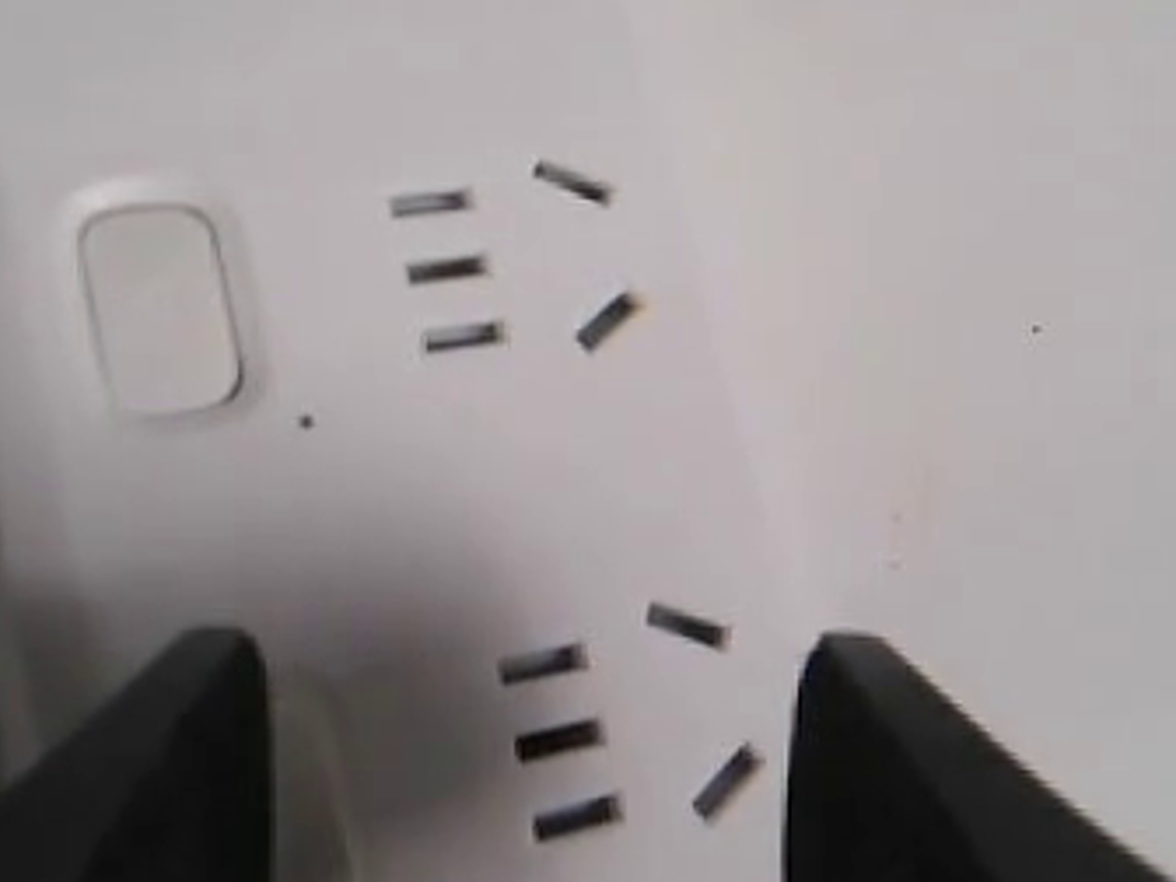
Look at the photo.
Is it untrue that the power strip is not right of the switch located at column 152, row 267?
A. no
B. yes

B. yes

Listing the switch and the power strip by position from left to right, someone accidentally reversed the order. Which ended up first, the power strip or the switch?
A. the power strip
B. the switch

A. the power strip

